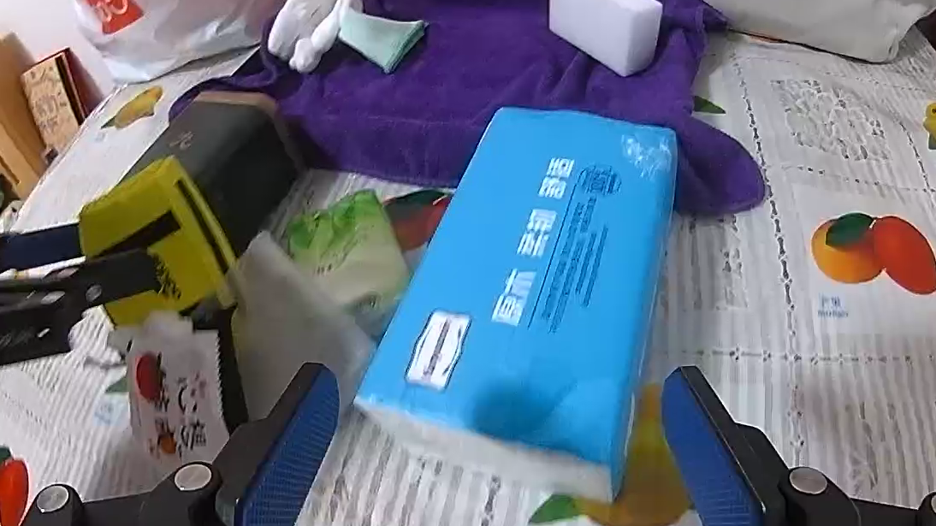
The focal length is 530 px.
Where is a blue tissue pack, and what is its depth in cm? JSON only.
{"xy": [506, 364], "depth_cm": 16.1}
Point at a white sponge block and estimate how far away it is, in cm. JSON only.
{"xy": [601, 14], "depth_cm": 31.8}
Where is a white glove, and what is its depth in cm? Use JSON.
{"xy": [306, 25], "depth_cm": 37.7}
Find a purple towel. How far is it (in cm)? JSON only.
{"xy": [487, 52], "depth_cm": 37.8}
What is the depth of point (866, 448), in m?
0.169
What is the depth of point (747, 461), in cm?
7.6
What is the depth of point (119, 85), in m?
0.491
